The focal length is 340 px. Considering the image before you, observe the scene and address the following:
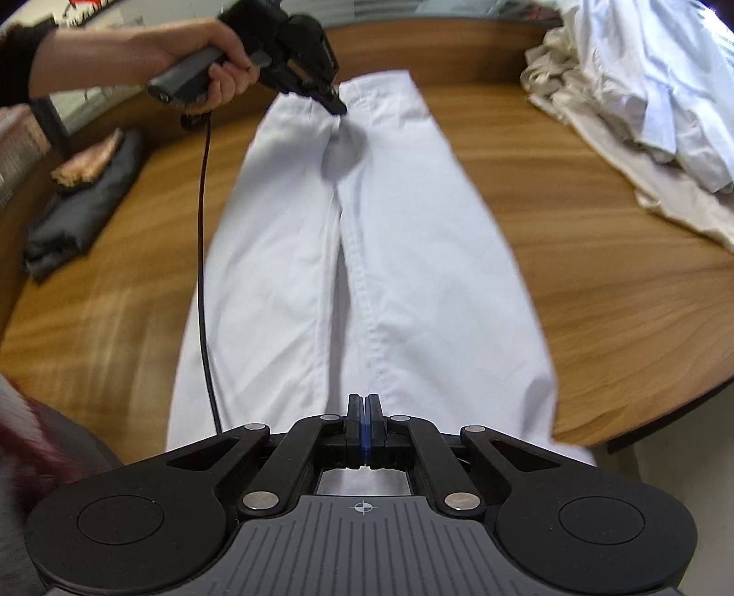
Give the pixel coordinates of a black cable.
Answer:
[200, 238]

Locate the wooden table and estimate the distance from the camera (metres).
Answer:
(597, 284), 0.237 metres

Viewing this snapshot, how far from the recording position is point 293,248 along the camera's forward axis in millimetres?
253

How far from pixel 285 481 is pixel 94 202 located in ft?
1.789

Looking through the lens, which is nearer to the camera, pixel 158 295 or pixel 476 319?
pixel 476 319

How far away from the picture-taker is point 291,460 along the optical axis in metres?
0.071

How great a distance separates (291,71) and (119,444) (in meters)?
0.393

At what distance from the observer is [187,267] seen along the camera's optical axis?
1.003 ft

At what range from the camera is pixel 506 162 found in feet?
1.115

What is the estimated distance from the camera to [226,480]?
0.062 metres

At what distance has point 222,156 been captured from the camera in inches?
17.07

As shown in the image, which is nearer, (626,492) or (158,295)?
(626,492)

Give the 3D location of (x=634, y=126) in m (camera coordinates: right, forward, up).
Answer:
(0.372, 0.314, 0.266)

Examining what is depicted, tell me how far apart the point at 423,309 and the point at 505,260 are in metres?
0.074

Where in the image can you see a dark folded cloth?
(78,216)

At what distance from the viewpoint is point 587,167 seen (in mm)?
328

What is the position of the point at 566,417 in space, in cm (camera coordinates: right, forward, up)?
(12.6, 18.6, -6.4)

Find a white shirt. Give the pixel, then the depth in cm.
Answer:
[367, 257], 23.3 cm

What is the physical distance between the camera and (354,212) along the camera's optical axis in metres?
0.252

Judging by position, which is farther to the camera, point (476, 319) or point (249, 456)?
point (476, 319)

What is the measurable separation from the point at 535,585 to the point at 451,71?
668 mm
